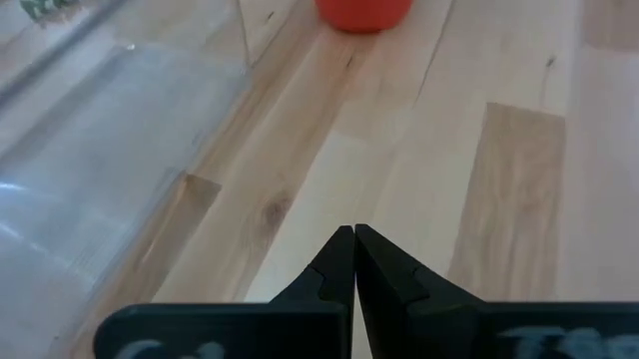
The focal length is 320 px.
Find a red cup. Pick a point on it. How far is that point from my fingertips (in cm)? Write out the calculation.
Where the fingertips would meet: pixel (352, 239), depth ~ 11.0 cm
Red cup: pixel (355, 15), depth ~ 22.8 cm
Ahead = object depth - fingertip depth = 22.8 - 11.0 = 11.8 cm
Right of the fingertips ~ 1.4 cm
Down from the fingertips ~ -13.8 cm
Distance = sqrt(ahead**2 + right**2 + down**2) = sqrt(11.8**2 + 1.4**2 + (-13.8)**2) = 18.2 cm
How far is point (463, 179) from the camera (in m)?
0.177
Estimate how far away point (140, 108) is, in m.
0.225
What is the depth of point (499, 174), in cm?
17.7
